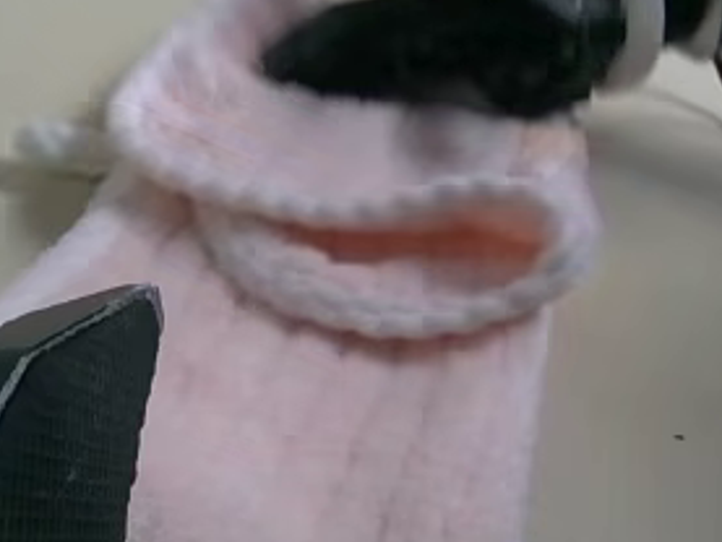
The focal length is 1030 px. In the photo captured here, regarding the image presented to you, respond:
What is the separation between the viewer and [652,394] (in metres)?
0.264

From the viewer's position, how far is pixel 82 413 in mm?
86

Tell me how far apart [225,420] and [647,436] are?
0.343 feet

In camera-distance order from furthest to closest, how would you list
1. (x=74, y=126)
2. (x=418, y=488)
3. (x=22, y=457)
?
(x=74, y=126) > (x=418, y=488) > (x=22, y=457)

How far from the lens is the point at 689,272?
0.318 m

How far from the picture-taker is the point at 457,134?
30.9 cm

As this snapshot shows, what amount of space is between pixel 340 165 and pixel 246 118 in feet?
0.105

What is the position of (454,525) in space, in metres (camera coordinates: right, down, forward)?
(0.019, 0.052, 0.211)

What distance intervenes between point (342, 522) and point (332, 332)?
0.054 meters

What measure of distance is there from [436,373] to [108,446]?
0.520ft

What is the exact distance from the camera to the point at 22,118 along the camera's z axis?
302 millimetres

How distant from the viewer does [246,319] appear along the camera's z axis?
0.787ft

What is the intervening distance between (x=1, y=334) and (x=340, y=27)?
248 millimetres

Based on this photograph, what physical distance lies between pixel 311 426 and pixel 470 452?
36 mm

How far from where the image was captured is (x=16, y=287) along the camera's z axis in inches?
9.13

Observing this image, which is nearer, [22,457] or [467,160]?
[22,457]

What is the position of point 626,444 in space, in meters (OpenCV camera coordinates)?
(0.064, 0.042, 0.245)

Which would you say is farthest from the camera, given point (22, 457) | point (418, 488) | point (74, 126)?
point (74, 126)

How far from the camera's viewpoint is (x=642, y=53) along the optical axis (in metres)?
0.325

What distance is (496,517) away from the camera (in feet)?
0.701

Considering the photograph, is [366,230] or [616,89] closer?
[366,230]

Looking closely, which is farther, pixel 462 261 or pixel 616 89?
pixel 616 89

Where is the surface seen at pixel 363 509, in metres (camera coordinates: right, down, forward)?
(0.001, 0.048, 0.208)
